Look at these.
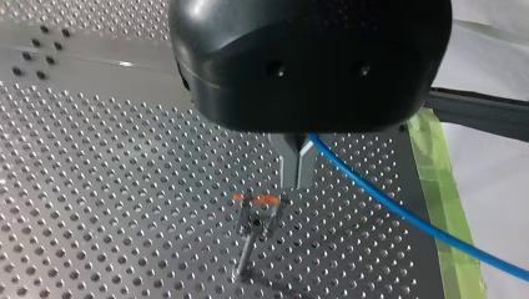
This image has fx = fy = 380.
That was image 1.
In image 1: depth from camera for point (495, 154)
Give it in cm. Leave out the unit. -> 55.0
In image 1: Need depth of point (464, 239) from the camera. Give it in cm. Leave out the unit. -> 46.1
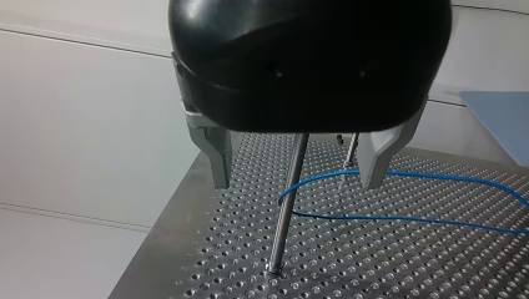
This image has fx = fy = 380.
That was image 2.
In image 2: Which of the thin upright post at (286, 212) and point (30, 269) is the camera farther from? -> point (30, 269)
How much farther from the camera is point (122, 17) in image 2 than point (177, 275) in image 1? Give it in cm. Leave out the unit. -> 102.9
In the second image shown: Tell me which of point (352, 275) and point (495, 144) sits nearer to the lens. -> point (352, 275)
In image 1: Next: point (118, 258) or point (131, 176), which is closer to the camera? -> point (118, 258)
